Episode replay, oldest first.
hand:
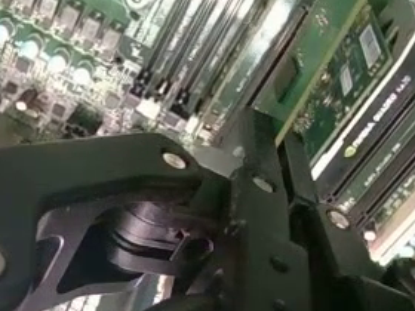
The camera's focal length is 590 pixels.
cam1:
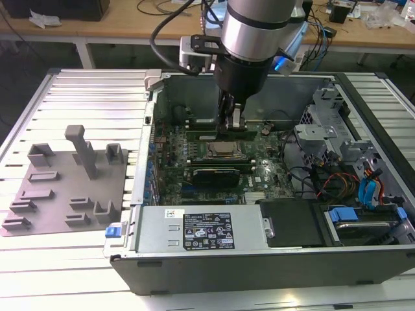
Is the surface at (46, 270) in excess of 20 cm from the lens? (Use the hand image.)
no

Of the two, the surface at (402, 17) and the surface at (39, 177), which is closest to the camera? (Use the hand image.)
the surface at (39, 177)

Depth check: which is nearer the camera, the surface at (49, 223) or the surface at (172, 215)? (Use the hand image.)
the surface at (49, 223)

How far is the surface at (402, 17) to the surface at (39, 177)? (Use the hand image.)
15.9 cm

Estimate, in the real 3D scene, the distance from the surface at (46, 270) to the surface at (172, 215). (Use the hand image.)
3.0 cm

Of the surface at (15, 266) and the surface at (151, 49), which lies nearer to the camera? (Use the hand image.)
the surface at (15, 266)

